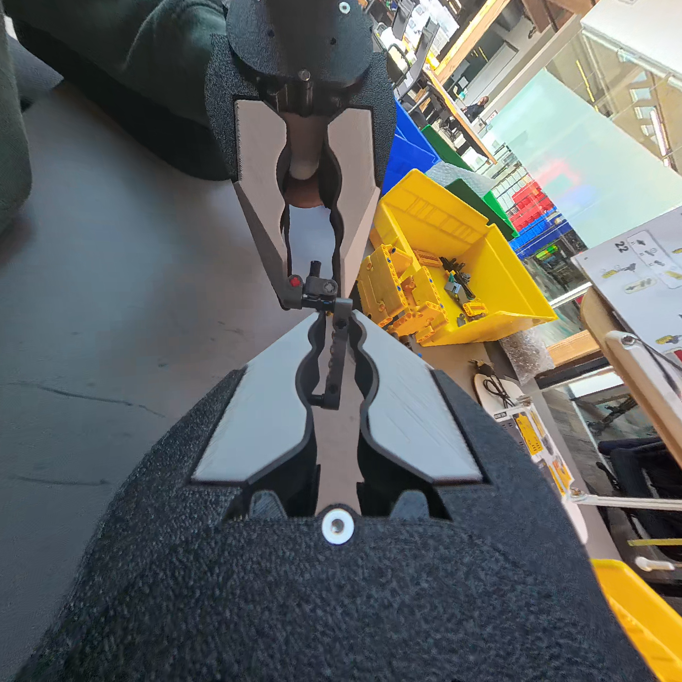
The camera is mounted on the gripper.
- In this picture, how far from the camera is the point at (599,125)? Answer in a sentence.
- I'd estimate 148.7 inches.
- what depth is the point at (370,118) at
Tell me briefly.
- 5.9 inches.
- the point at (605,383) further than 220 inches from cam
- no
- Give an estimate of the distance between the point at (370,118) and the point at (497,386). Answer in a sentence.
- I get 15.3 inches.
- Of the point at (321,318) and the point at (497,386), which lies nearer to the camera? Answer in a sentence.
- The point at (321,318) is closer.
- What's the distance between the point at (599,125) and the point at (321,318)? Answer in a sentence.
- I'd say 226.5 inches.
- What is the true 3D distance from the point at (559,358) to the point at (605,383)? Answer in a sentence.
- It comes to 54.8 inches.
